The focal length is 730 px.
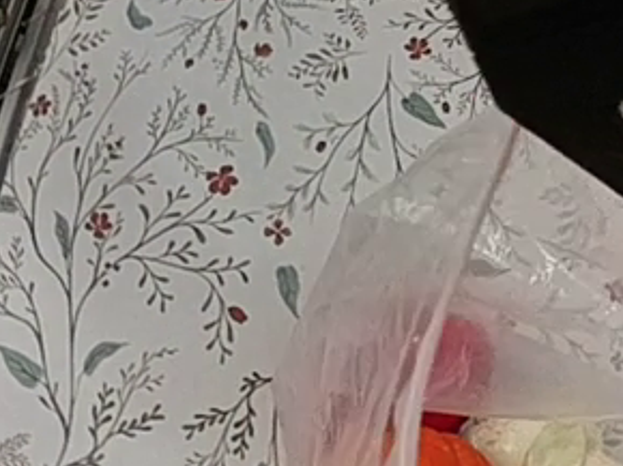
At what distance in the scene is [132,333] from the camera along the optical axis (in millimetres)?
392

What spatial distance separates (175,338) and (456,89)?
24.2cm

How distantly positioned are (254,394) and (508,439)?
0.140 m

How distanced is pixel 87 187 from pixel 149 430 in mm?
147

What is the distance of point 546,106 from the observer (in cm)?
9.4

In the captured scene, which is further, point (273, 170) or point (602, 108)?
point (273, 170)

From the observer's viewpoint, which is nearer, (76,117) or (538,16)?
(538,16)

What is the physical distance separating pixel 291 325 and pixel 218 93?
0.156 metres

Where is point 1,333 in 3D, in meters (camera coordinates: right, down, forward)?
(-0.174, 0.059, 0.385)

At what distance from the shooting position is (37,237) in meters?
0.409

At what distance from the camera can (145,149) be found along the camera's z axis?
0.437 meters

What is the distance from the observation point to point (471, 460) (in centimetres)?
27.6

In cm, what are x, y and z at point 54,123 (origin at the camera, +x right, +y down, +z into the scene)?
(-16.2, -6.5, 43.7)

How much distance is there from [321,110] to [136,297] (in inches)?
6.44

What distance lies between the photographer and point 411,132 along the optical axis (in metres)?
0.456

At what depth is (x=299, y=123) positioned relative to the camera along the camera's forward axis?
1.483ft

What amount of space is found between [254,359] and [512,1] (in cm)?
34.2

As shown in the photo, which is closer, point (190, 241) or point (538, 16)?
point (538, 16)

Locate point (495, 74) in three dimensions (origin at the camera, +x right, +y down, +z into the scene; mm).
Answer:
(25, -21, 94)

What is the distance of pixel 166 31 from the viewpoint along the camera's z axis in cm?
47.1

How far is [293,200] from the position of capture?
0.431 metres
